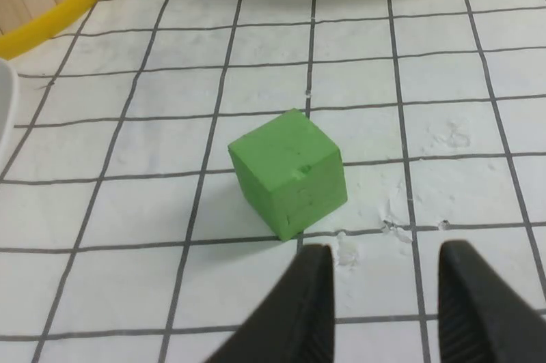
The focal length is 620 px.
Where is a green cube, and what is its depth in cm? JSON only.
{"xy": [288, 172], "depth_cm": 24.4}
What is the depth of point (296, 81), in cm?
34.2
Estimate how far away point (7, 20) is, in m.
0.363
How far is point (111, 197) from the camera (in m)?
0.289
